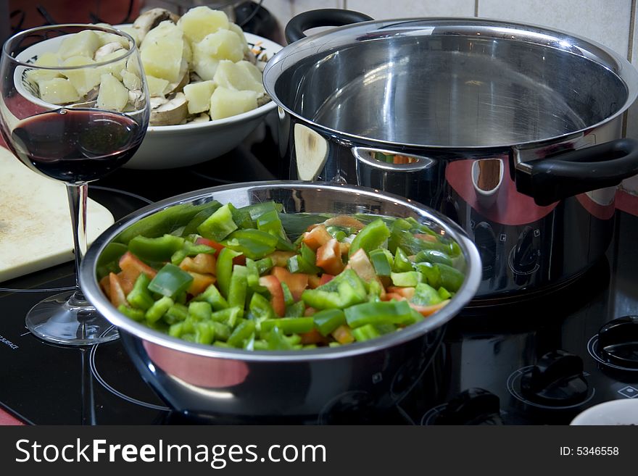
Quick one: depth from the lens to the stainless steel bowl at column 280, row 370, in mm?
719 mm

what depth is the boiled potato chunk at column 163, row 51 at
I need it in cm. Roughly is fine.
110 cm

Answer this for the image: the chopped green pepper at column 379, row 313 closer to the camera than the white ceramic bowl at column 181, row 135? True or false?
true

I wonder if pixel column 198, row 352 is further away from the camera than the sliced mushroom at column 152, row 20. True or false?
false

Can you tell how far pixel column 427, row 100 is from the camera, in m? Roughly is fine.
1.09 m

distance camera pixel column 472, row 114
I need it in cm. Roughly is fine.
109 cm

